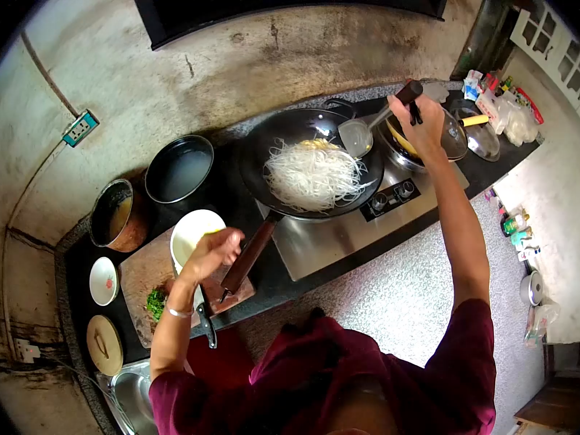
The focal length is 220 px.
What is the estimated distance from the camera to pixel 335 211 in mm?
515

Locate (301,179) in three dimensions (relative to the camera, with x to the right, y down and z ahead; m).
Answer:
(0.029, -0.093, 0.545)

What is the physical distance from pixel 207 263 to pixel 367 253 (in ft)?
1.392

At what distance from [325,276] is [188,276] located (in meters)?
0.373

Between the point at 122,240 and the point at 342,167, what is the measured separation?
2.256ft

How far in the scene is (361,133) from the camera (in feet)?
1.796

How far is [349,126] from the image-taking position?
562 mm

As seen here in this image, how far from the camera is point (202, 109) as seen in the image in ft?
1.974

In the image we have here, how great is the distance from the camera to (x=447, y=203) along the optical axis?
0.258 metres

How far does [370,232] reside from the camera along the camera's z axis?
90.1cm

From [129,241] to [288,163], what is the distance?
557mm

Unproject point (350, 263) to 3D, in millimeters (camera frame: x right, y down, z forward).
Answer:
(163, 124, 578)

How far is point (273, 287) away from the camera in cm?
57.7

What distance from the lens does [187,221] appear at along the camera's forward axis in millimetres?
570

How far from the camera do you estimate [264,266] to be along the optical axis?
23.10 inches

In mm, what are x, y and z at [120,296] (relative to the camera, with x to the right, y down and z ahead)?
(-643, 281, 613)
